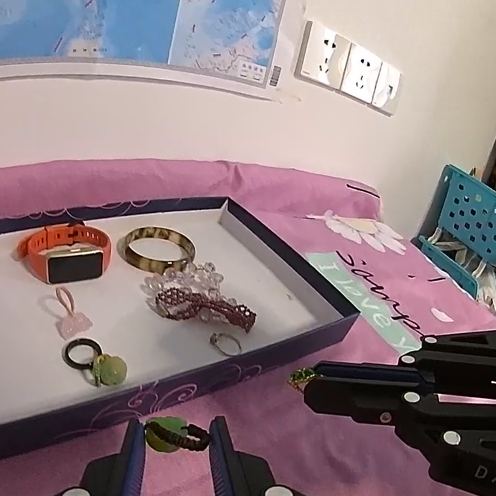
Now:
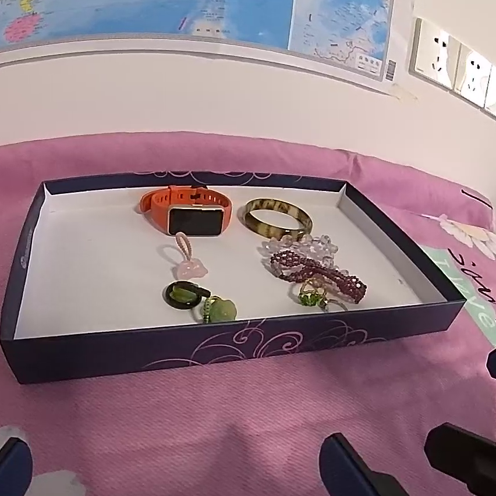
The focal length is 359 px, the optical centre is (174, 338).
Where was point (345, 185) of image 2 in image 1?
[226, 201]
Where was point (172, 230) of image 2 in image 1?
[52, 280]
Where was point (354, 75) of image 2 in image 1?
[235, 84]
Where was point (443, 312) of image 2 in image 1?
[337, 329]
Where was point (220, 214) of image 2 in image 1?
[99, 256]
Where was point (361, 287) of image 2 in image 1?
[250, 315]
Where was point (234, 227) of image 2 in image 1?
[115, 264]
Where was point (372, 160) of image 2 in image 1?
[253, 167]
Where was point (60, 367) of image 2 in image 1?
out of view
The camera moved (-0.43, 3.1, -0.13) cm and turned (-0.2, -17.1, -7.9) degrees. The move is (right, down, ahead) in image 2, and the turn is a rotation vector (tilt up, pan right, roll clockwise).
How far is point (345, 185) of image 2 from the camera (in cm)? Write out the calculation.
Same point in image 1: (226, 201)
Lens distortion: too large to triangulate
Depth: about 31.7 cm
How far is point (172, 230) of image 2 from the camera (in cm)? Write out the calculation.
Same point in image 1: (52, 280)
Lens distortion: too large to triangulate
Depth: about 26.2 cm
